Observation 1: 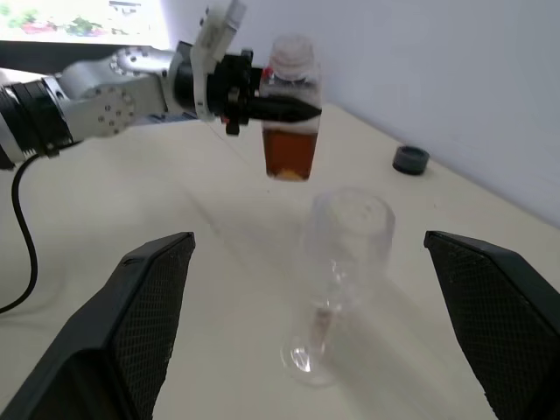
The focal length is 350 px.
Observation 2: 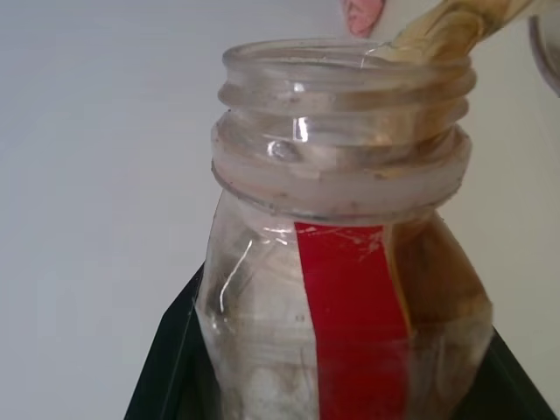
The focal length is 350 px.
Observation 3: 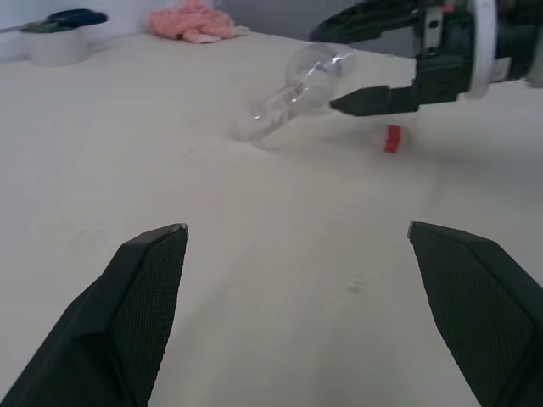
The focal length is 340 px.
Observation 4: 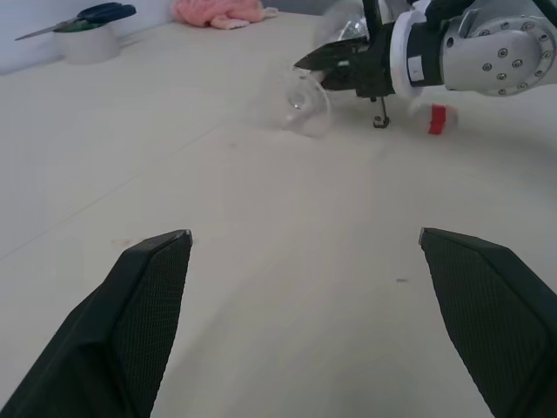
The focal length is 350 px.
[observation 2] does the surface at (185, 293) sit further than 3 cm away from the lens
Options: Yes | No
Yes
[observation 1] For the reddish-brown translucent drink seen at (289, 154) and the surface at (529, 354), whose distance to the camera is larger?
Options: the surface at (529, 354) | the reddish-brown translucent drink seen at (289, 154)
the reddish-brown translucent drink seen at (289, 154)
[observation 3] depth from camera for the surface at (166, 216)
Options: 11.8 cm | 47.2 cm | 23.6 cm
23.6 cm
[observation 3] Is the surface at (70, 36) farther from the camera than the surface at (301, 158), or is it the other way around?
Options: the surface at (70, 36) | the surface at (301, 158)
the surface at (70, 36)
